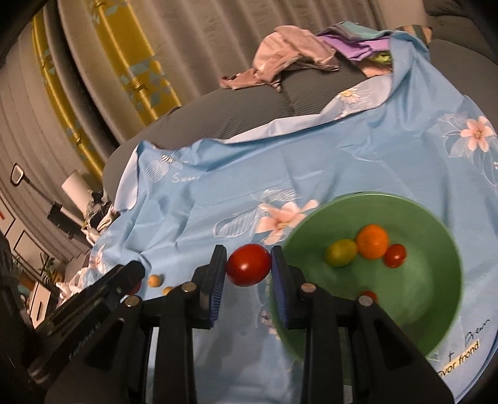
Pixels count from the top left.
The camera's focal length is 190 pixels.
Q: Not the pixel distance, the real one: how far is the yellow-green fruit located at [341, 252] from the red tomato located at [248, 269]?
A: Best guess: 15.3 centimetres.
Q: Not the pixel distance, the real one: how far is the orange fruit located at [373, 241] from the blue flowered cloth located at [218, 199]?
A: Best guess: 32.8 centimetres.
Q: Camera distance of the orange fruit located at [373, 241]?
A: Approximately 19.2 centimetres.
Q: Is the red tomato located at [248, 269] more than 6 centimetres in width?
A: no
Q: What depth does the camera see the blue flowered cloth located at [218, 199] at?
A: 42.9 centimetres.
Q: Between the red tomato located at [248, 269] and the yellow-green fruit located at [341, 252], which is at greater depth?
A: It would be the yellow-green fruit.
